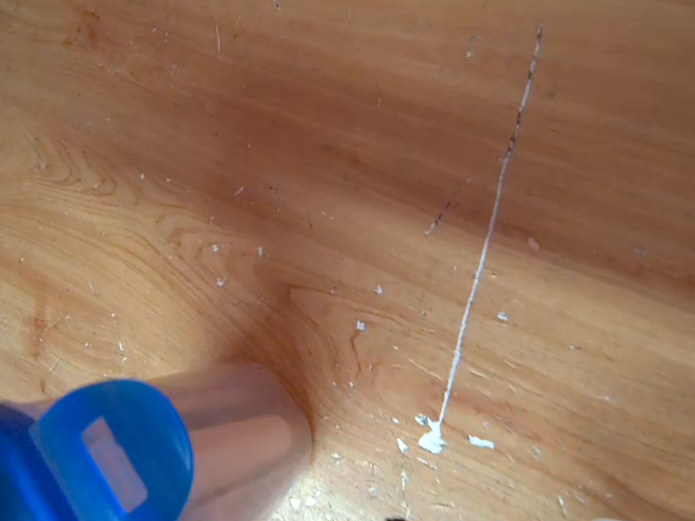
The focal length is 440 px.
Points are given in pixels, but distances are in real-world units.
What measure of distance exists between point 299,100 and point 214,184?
0.204 ft

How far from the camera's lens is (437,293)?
209 mm

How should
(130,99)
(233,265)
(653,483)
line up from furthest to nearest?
(130,99) → (233,265) → (653,483)

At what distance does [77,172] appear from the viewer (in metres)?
0.265

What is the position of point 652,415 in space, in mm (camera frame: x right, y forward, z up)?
(120, 186, -58)

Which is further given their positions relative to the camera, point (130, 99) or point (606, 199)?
point (130, 99)

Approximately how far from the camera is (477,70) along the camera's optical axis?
21.5 cm

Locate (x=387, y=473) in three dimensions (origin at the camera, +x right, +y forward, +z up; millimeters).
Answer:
(18, 206, -94)

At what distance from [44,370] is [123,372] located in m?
0.062

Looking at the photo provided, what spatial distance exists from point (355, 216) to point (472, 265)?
0.192 feet

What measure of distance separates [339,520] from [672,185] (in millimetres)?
196

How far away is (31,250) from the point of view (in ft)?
0.881

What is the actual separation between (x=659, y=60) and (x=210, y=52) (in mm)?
211

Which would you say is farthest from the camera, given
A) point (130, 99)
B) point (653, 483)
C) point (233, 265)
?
point (130, 99)

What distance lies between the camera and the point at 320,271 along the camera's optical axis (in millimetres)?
223

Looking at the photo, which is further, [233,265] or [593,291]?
[233,265]

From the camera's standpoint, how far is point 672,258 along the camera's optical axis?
19.0 centimetres

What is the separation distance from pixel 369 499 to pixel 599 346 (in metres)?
0.119

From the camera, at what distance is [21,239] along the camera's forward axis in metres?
0.272

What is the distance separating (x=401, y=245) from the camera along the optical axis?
0.215m

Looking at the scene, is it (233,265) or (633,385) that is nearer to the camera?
(633,385)

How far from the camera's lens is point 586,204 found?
0.654 ft

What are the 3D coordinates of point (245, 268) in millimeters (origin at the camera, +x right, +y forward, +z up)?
(-55, 232, -4)
